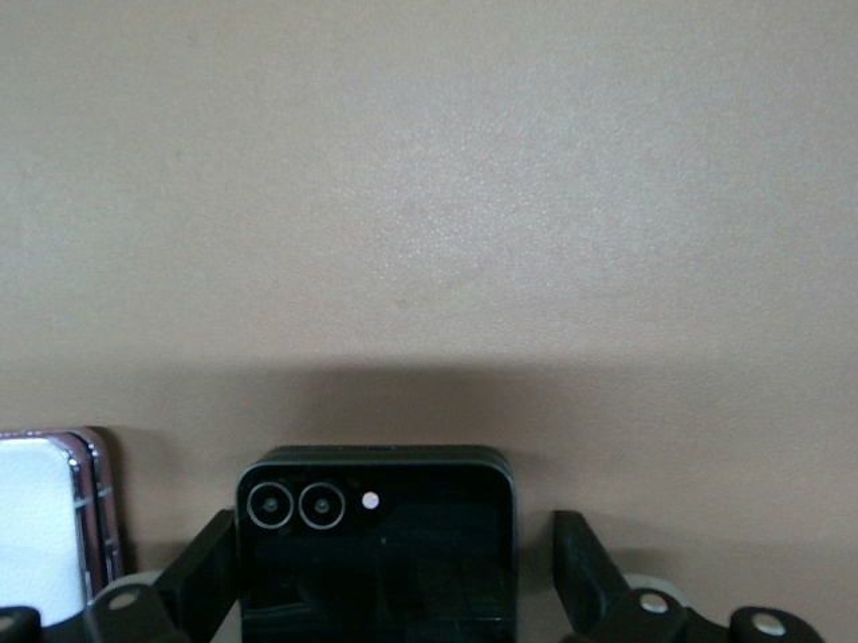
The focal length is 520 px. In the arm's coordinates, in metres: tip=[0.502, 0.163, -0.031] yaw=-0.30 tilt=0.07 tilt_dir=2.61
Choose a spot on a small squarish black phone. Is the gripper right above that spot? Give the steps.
Small squarish black phone: pixel (377, 543)
Where the gripper would land: (400, 523)
Gap right in the picture ≈ 0.000 m
Gap up in the picture ≈ 0.014 m (measured in the arm's xy plane; from this camera angle, the point appears below the landing spot)
Picture right, in the arm's axes = (cos(yaw), sin(yaw)) = (cos(-0.30), sin(-0.30)) = (0.955, -0.296)
Picture up, in the arm's axes = (-sin(yaw), cos(yaw)) = (0.296, 0.955)
Move = gap right · picture right + gap up · picture up = 0.000 · (0.955, -0.296) + 0.014 · (0.296, 0.955) = (0.004, 0.013) m
Target = tip + move = (0.502, 0.163) + (0.004, 0.013) = (0.506, 0.176) m
Distance to move = √(0.004² + 0.013²) = 0.014 m
Lined up (within 0.02 m)? 0.014 < 0.02, so yes
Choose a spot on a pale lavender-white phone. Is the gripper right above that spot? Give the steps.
Pale lavender-white phone: pixel (47, 516)
Where the gripper would land: (400, 523)
Gap right in the picture ≈ -0.085 m
Gap up in the picture ≈ 0.019 m
Picture right, in the arm's axes = (cos(yaw), sin(yaw)) = (cos(-0.30), sin(-0.30)) = (0.955, -0.296)
Picture up, in the arm's axes = (-sin(yaw), cos(yaw)) = (0.296, 0.955)
Move = gap right · picture right + gap up · picture up = -0.085 · (0.955, -0.296) + 0.019 · (0.296, 0.955) = (-0.076, 0.043) m
Target = tip + move = (0.502, 0.163) + (-0.076, 0.043) = (0.426, 0.206) m
Distance to move = √((-0.076)² + 0.043²) = 0.087 m
Lined up (within 0.02 m)? 0.087 ≥ 0.02, so no
